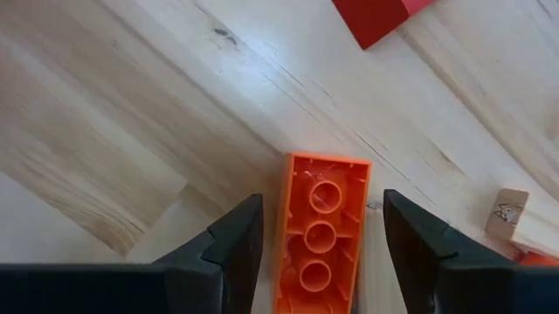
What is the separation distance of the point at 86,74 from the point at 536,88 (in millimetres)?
202

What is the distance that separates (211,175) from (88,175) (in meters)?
0.051

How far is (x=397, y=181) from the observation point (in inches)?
5.15

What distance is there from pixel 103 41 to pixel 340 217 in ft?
0.390

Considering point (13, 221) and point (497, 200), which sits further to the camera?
point (497, 200)

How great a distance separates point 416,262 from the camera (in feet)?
0.238

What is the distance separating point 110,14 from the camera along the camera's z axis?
4.50 inches

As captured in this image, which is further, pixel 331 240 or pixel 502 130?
pixel 502 130

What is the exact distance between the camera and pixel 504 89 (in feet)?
0.436

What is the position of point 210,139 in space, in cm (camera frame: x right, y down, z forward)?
(-3.0, -0.8, 12.1)

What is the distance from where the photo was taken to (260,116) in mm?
123

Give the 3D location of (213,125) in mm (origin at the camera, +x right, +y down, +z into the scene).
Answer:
(-29, -14, 121)

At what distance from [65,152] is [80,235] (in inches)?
1.41

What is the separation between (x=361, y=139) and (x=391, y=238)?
50 millimetres

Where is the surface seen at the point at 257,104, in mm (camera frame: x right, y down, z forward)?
(-10, -24, 122)

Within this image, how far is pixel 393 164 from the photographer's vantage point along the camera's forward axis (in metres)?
0.130

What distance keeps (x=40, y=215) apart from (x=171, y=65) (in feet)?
0.270

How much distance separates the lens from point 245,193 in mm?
125

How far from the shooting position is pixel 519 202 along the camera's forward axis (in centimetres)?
13.3

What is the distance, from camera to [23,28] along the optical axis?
112 mm
